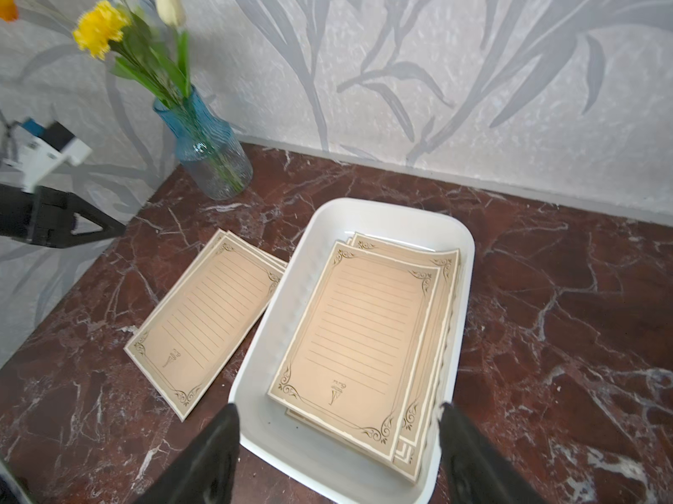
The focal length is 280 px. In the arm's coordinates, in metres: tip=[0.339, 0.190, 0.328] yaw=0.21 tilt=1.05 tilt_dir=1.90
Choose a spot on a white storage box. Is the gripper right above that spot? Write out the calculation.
White storage box: at (311, 457)
Spot straight below the gripper: (389, 441)
Offset right in the image: about -0.096 m
Offset up in the image: about -0.016 m
Image right, in the arm's axes = (cos(yaw), sin(yaw)) = (cos(0.21), sin(0.21)) = (0.978, 0.208)
Image up, in the arm's axes = (-sin(yaw), cos(yaw)) = (-0.208, 0.978)
Move = offset right * image right + offset up * image up = -0.096 * (0.978, 0.208) + (-0.016) * (-0.208, 0.978) = (-0.091, -0.036) m
New position = tip + move = (0.339, 0.190) + (-0.091, -0.036) = (0.248, 0.154) m
Length of the move = sqrt((-0.091)^2 + (-0.036)^2) = 0.098 m
Lined up (within 0.02 m)? 0.098 >= 0.02, so no
